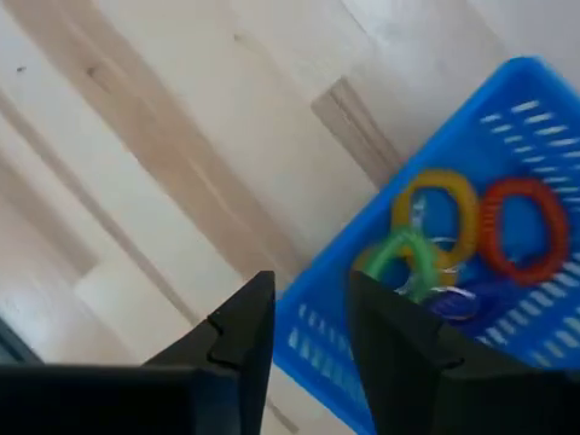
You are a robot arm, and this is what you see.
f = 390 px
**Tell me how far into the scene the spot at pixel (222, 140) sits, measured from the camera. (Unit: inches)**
The camera is 8.3 inches from the spot at pixel (222, 140).

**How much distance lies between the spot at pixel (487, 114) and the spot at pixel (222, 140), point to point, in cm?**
It comes to 13.0 centimetres.

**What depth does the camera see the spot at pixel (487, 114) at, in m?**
I'd estimate 0.183 metres.

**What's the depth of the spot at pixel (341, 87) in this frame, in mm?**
The spot at pixel (341, 87) sits about 201 millimetres away.

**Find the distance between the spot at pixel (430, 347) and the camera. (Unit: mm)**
Maybe 64 millimetres.

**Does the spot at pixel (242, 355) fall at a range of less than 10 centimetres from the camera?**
yep

